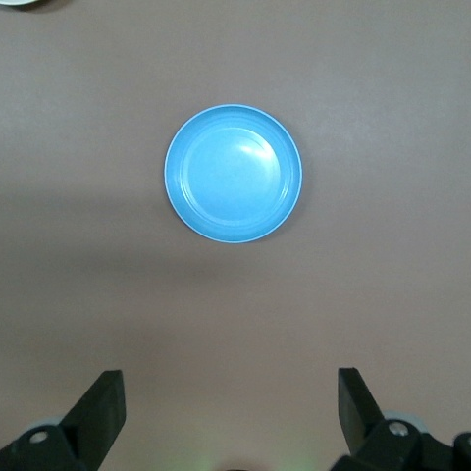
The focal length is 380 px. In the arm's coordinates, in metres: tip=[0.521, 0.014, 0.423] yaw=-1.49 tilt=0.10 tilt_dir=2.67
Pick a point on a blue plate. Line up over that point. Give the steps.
Blue plate: pixel (234, 174)
Where the gripper would land: (261, 222)
Offset right in the image ≈ -0.039 m
Offset up in the image ≈ 0.072 m
Image right, in the arm's axes = (cos(yaw), sin(yaw)) = (cos(-1.49), sin(-1.49)) = (0.081, -0.997)
Image up, in the arm's axes = (-sin(yaw), cos(yaw)) = (0.997, 0.081)
Move = offset right · image right + offset up · image up = -0.039 · (0.081, -0.997) + 0.072 · (0.997, 0.081) = (0.069, 0.045) m
Target = tip + move = (0.521, 0.014) + (0.069, 0.045) = (0.590, 0.059) m
Length of the move = √(0.069² + 0.045²) = 0.082 m
Lined up already (within 0.02 m)? 0.082 ≥ 0.02, so no
